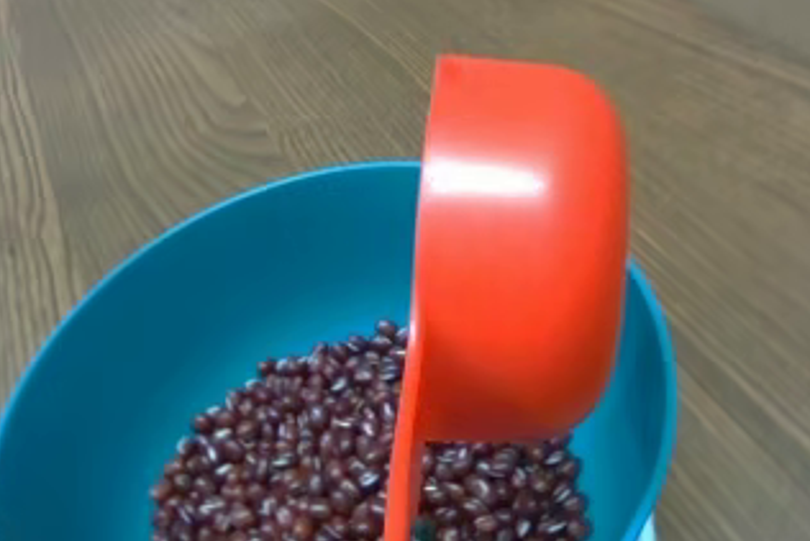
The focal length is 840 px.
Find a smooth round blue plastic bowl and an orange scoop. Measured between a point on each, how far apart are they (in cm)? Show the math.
Smooth round blue plastic bowl: at (272, 275), depth ≈ 26.9 cm
Orange scoop: at (524, 185), depth ≈ 10.6 cm
Difference in the image plane ≈ 6.1 cm
Depth difference = 26.9 - 10.6 = 16.3 cm
Straight-line distance = √(difference in the image plane² + depth difference²) = √(6.1² + 16.3²) = 17.4 cm
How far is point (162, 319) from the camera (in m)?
0.256
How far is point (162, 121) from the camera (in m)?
0.502
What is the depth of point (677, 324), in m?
0.323
